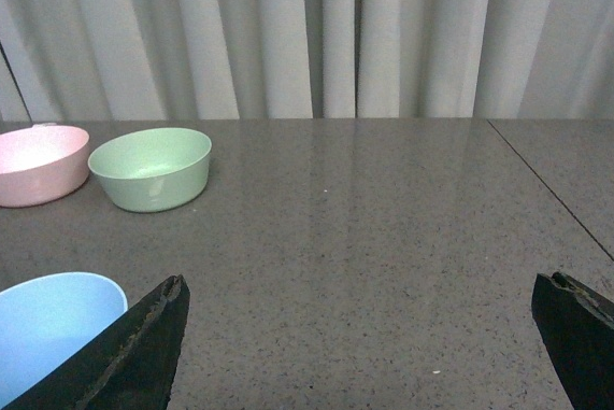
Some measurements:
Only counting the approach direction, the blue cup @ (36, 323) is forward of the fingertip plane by 8 cm.
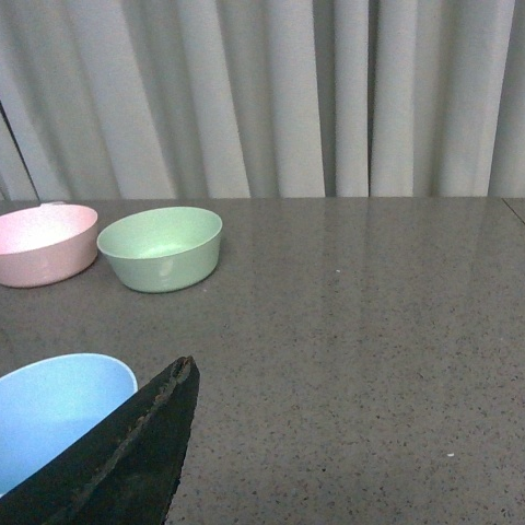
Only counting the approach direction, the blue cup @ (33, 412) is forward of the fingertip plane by 8 cm.
